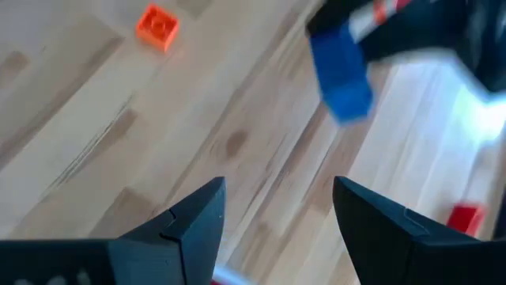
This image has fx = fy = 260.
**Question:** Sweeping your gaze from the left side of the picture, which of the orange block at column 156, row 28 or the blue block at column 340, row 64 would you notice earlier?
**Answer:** The orange block

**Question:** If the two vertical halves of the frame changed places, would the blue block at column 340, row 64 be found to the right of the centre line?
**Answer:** No

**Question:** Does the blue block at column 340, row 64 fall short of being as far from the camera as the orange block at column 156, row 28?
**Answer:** Yes

